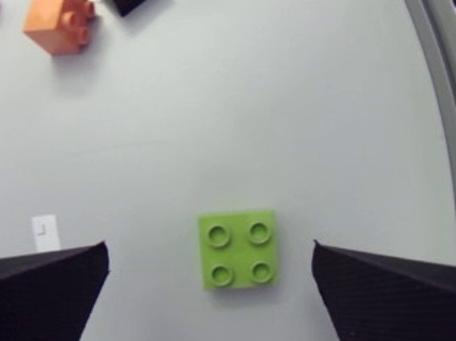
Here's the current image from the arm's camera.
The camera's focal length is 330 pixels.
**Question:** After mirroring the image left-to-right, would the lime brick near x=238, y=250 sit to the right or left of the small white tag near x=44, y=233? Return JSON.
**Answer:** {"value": "left"}

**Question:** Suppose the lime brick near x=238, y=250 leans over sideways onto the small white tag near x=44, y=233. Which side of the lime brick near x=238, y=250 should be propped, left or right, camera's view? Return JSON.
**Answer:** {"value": "left"}

